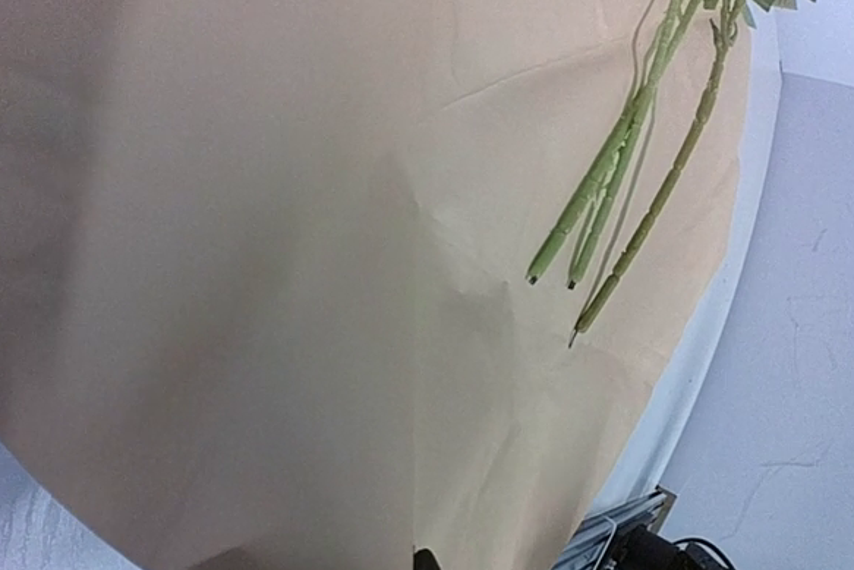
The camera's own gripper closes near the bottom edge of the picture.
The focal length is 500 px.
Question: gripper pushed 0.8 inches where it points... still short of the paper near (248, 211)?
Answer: Yes.

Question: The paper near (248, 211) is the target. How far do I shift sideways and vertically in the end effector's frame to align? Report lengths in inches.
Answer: Left 1.1 inches and up 2.5 inches.

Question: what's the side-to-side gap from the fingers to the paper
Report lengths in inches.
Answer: Left 1.1 inches.

